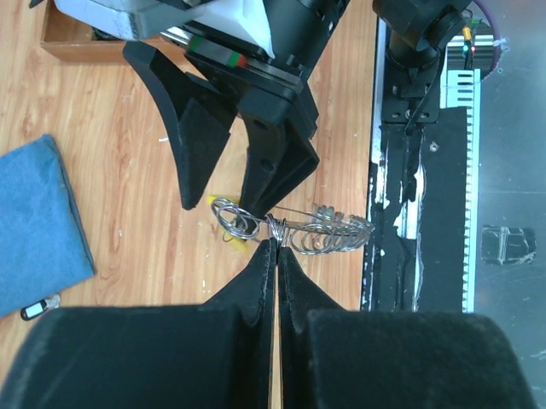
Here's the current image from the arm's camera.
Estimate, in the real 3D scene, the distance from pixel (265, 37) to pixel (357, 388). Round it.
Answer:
Just about 0.16 meters.
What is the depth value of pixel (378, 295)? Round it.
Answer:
0.42 meters, roughly.
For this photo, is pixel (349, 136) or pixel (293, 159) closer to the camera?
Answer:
Pixel (293, 159) is nearer.
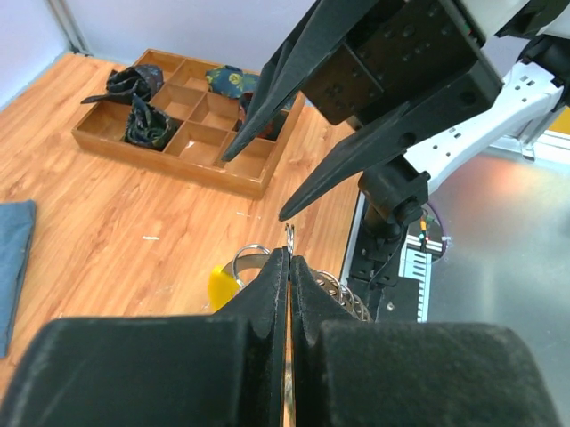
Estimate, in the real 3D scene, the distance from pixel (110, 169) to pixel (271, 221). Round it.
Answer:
Just about 0.30 meters.
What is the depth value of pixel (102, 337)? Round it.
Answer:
0.03 meters, roughly.
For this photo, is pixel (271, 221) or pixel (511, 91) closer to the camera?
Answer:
Pixel (511, 91) is nearer.
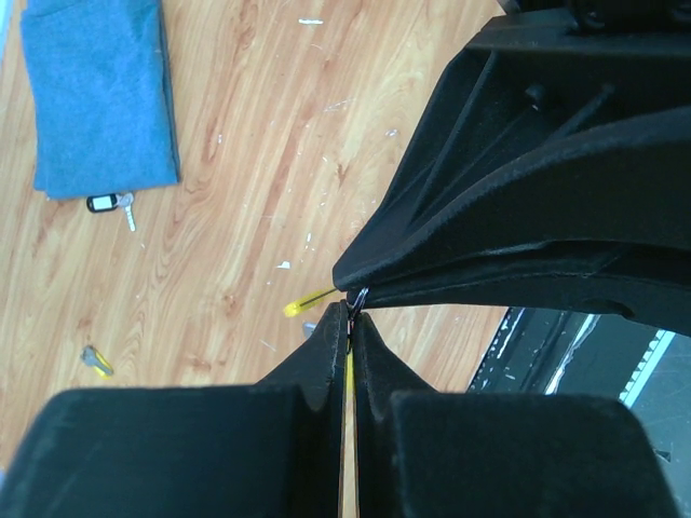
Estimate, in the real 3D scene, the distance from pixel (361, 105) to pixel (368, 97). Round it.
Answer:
Just about 0.01 meters.
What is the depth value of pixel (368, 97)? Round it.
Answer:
0.42 meters, roughly.
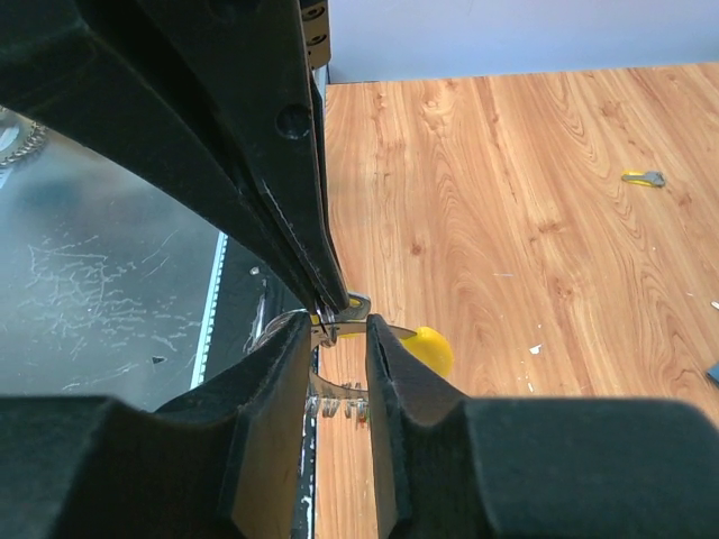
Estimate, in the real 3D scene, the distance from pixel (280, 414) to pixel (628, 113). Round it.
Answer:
Just about 0.75 meters.
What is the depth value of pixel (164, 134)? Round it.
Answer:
0.08 meters, roughly.
